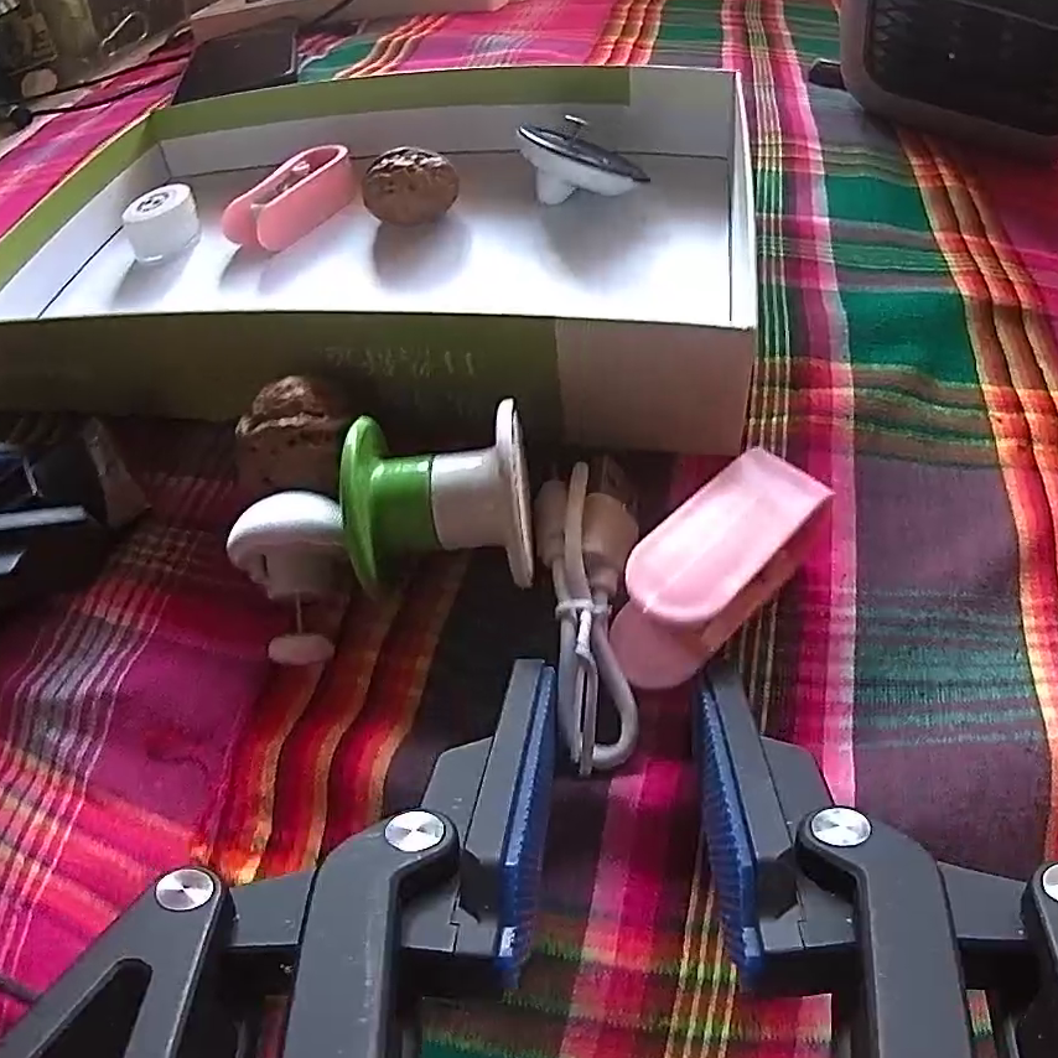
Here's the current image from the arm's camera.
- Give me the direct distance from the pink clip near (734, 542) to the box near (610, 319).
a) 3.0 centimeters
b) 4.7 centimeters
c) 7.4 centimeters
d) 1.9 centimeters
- b
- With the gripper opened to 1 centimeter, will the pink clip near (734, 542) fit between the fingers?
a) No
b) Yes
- a
